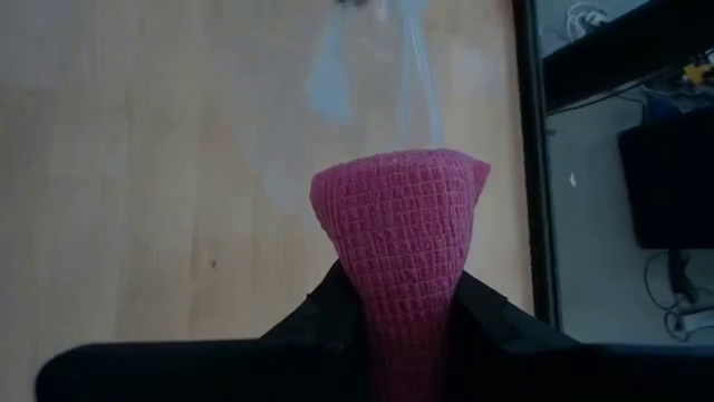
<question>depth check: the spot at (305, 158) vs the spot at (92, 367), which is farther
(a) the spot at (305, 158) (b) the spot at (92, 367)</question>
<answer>(a) the spot at (305, 158)</answer>
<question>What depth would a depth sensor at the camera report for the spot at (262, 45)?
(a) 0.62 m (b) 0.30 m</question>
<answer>(b) 0.30 m</answer>
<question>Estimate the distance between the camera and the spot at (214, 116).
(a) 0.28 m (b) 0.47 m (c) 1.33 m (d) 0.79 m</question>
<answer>(a) 0.28 m</answer>
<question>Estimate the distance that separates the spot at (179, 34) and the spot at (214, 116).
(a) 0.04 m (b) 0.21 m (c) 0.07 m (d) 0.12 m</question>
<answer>(c) 0.07 m</answer>
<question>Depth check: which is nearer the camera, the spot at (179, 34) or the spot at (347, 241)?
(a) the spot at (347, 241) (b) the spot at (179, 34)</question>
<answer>(a) the spot at (347, 241)</answer>
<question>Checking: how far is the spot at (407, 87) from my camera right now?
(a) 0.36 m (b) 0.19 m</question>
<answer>(a) 0.36 m</answer>
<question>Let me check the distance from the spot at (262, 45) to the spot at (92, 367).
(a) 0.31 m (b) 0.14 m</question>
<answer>(a) 0.31 m</answer>
